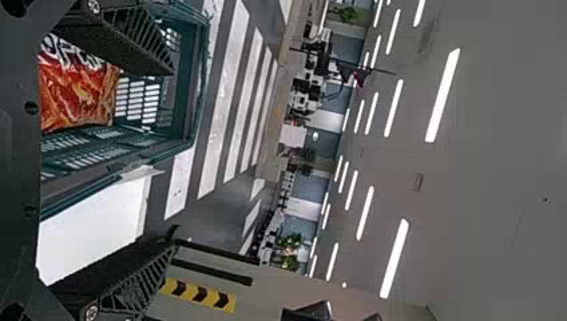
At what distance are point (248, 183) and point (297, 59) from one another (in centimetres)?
298.0

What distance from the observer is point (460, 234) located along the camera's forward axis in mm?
2762

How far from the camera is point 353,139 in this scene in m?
10.821

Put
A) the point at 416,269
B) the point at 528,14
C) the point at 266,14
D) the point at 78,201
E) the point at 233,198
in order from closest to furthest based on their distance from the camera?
the point at 78,201 < the point at 528,14 < the point at 416,269 < the point at 266,14 < the point at 233,198

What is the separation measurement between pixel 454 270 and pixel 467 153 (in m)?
1.195

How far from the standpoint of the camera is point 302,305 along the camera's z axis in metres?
2.620

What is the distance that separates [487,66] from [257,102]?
3391 millimetres

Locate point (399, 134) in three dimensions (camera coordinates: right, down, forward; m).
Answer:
(2.207, -0.473, 5.534)

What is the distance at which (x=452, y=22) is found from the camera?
425.1 centimetres

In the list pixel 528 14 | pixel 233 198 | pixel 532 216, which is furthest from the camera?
pixel 233 198

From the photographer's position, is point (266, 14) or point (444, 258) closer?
point (444, 258)

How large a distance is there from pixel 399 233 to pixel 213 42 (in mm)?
3543

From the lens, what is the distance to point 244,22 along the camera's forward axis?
11.056ft

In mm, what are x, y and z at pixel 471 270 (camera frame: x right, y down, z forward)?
(1618, 965, 2477)

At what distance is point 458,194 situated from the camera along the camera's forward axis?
298.1 centimetres

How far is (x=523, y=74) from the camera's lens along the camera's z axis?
2.449 metres

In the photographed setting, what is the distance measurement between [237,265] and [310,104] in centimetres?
754.5

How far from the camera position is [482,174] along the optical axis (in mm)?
2665

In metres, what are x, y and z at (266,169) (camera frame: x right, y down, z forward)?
(-0.398, 0.238, 6.862)

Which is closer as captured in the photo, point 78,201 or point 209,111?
point 78,201

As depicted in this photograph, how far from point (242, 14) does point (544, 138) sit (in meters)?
3.020

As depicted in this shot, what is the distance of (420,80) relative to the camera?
16.478 feet

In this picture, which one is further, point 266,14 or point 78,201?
point 266,14
